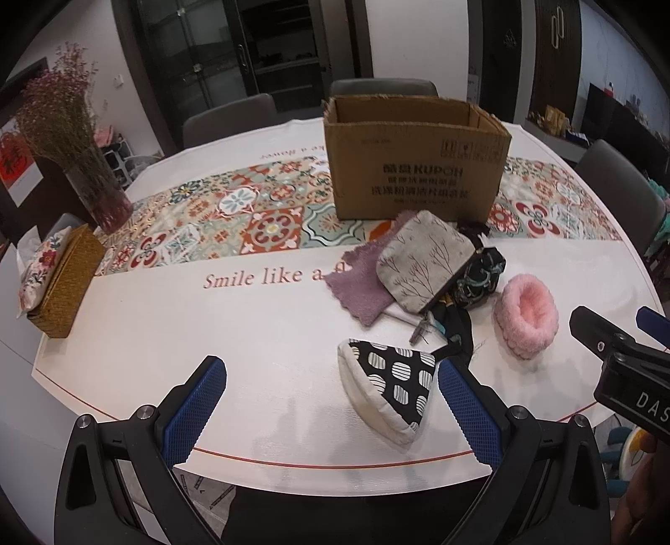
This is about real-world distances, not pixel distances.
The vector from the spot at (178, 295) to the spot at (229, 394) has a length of 0.18 m.
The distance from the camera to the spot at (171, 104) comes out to 1.27 m.
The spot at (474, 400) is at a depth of 0.07 m.
